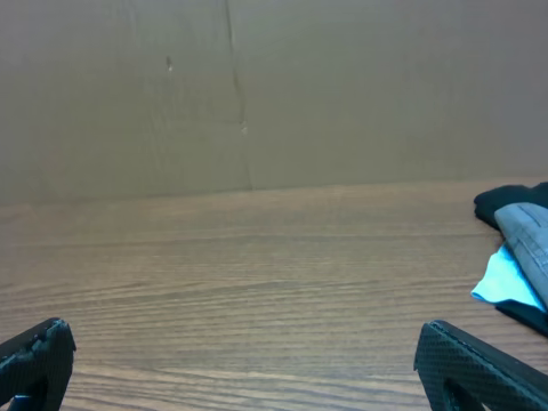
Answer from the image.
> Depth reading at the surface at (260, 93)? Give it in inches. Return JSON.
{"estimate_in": 22.4}
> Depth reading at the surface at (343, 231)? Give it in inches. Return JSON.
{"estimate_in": 19.6}
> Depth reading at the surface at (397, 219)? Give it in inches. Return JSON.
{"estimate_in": 20.1}
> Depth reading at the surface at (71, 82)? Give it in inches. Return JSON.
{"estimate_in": 22.6}
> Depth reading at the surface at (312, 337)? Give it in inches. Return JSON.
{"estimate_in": 13.3}
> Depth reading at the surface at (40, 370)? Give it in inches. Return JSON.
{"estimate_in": 3.0}
